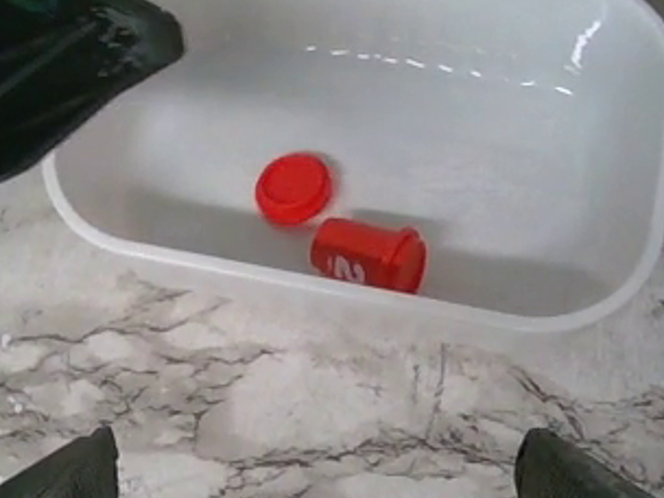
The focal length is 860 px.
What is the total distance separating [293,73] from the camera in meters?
0.433

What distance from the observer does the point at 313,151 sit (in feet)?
1.364

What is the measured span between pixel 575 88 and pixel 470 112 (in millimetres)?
49

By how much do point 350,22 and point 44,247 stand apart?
0.586 ft

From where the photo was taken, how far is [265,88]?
43.1 cm

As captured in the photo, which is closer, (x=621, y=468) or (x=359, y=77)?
(x=621, y=468)

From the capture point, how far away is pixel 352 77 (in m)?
0.429

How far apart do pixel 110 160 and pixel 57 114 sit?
154mm

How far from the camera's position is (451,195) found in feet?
1.316

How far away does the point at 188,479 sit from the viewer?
1.161ft

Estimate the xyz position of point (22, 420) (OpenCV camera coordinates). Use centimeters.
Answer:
(-13.6, 7.5, 36.9)

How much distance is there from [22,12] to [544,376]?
247 millimetres

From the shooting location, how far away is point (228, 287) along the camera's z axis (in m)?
0.352

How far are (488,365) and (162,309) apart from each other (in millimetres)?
147

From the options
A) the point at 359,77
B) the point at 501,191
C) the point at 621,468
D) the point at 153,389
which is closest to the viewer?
the point at 621,468

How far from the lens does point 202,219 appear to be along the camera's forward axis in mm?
405

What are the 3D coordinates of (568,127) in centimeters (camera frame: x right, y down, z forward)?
(11.1, -5.6, 41.0)

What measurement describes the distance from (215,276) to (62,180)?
0.074 meters

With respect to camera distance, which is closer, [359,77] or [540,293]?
[540,293]

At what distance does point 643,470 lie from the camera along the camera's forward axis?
1.132 feet

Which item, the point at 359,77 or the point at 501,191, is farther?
the point at 359,77

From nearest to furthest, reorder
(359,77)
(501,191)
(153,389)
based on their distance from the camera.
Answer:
(153,389), (501,191), (359,77)

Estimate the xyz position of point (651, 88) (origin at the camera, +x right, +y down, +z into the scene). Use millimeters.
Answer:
(130, -65, 359)
